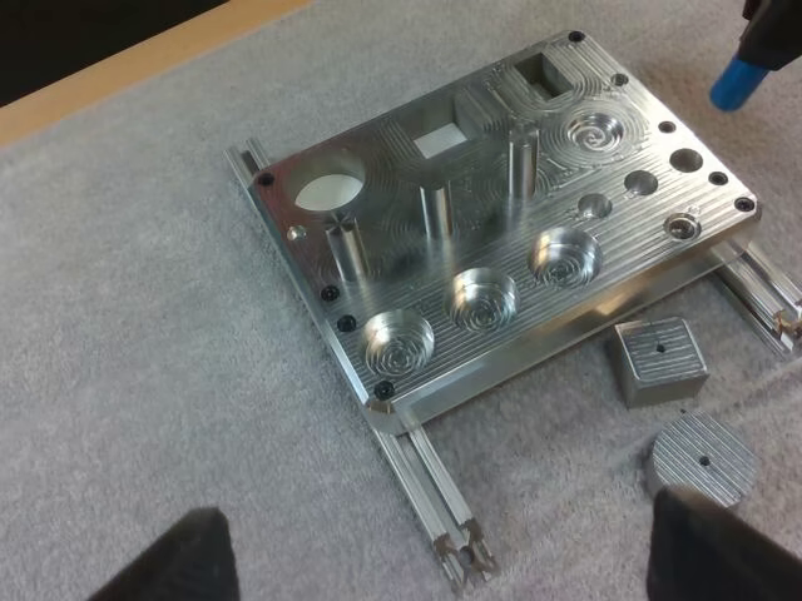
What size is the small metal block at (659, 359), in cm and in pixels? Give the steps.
Actual size ≈ 4.5 cm
Endpoints: (614, 368), (699, 352)
Apparent size = √((699 - 614)² + (368 - 352)²) = 86 px
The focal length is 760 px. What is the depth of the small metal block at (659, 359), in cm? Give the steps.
Distance = focal length × actual size / apparent size = 760 × 4.5 / 86 = 39.8 cm
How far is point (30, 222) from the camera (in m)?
0.55
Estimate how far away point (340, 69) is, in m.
0.59
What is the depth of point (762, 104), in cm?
53.1
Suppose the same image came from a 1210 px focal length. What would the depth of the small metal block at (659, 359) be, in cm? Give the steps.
Distance = focal length × actual size / apparent size = 1210 × 4.5 / 86 = 63.3 cm
